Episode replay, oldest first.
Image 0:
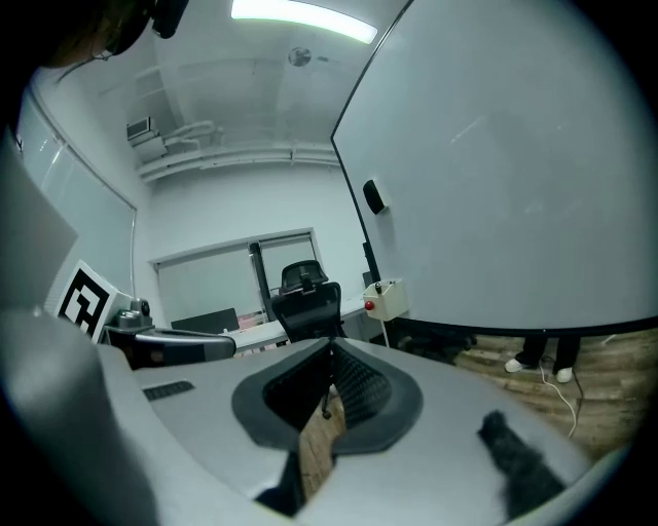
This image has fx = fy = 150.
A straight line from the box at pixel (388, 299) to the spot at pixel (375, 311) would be seven centimetres long.
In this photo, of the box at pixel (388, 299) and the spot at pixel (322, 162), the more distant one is the spot at pixel (322, 162).
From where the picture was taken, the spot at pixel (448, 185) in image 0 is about twenty-seven centimetres away.
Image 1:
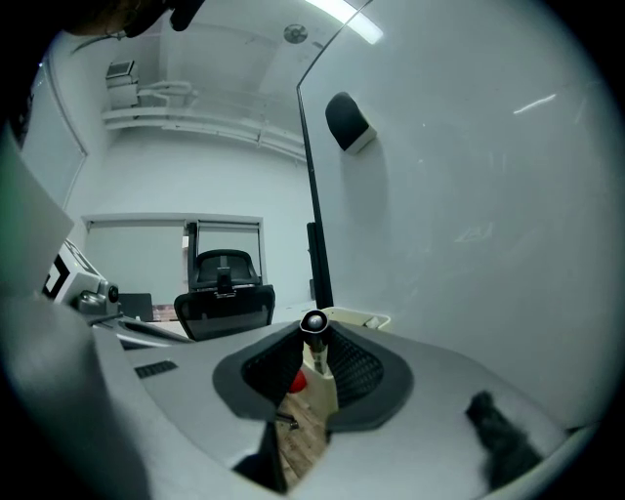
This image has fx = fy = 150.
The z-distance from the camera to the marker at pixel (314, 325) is ten centimetres.
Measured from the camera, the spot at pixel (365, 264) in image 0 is two hundred twenty-eight centimetres away.
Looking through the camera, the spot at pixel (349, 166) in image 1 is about twenty-one centimetres away.
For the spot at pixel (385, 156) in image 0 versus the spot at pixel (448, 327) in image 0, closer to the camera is the spot at pixel (448, 327) in image 0.
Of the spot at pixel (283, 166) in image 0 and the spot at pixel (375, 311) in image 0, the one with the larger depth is the spot at pixel (283, 166) in image 0.
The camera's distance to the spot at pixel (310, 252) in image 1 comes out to twenty-nine centimetres.
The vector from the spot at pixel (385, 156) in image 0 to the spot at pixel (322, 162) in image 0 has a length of two hundred sixteen centimetres.
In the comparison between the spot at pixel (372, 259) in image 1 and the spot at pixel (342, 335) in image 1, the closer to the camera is the spot at pixel (342, 335) in image 1.
